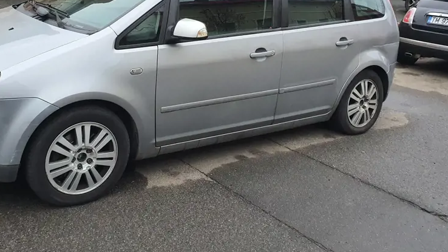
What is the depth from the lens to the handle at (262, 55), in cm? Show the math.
Opposite edges: (249, 55), (275, 53)
Actual size across the view: about 18.1 cm
Size in pixels = sqrt((275 - 249)^2 + (55 - 53)^2) = 26 px
Focal length: about 460 px
Distance = focal length * actual size / size in pixels = 460 * 18.1 / 26 = 320.2 cm
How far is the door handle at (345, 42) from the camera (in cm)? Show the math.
Opposite edges: (335, 42), (353, 42)
Actual size across the view: about 14.6 cm
Size in pixels = 353 - 335 = 18 px
Distance = focal length * actual size / size in pixels = 460 * 14.6 / 18 = 373.1 cm
